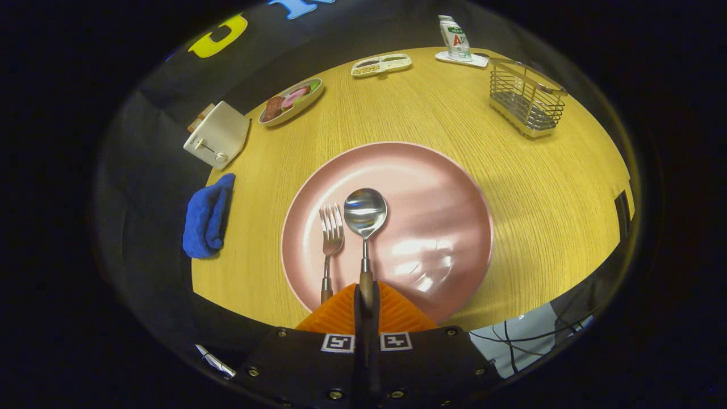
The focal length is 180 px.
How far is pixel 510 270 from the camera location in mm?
127

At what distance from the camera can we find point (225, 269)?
25.3cm

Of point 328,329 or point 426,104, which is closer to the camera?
point 328,329

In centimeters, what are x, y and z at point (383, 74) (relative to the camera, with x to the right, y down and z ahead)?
(3.5, -35.9, 31.2)

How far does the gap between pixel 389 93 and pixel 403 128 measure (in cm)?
12.3

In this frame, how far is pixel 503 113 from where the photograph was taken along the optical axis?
0.536 ft

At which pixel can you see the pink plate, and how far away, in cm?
(448, 187), 16.7 cm

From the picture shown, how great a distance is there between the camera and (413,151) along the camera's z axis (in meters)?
0.182

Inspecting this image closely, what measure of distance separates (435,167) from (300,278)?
20.1cm

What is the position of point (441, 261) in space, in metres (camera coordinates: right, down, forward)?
(0.066, 0.055, 0.151)

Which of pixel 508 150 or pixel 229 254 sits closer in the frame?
pixel 508 150

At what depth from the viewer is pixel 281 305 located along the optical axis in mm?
192

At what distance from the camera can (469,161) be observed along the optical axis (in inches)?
7.19

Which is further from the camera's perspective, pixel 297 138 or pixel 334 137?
pixel 297 138

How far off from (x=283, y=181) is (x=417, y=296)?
0.264 metres

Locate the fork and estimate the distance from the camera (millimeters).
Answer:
(331, 228), 195 millimeters

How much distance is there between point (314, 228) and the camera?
20.9cm

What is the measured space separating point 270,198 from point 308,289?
0.591 ft

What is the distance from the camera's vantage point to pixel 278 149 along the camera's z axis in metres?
0.315
